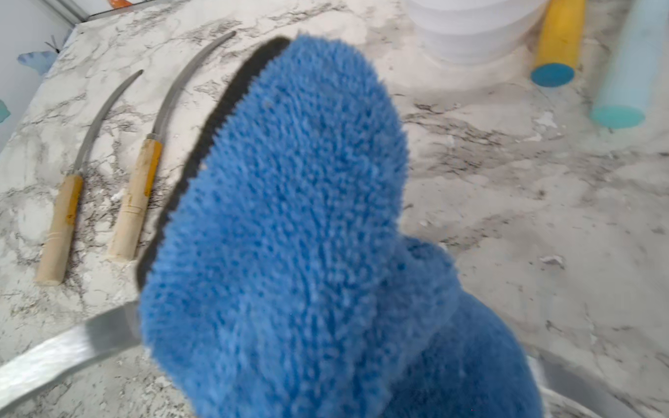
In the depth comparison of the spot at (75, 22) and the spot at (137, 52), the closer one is the spot at (137, 52).
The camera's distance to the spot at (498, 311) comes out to 21.6 centimetres.
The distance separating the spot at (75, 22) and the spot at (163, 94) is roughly 41.1 centimetres.
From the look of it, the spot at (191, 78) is 39.3 centimetres from the camera.
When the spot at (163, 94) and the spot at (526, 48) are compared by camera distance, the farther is the spot at (163, 94).
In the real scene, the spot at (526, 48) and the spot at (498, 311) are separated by 18.6 centimetres, point to point.
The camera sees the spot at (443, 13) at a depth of 21.9 centimetres.
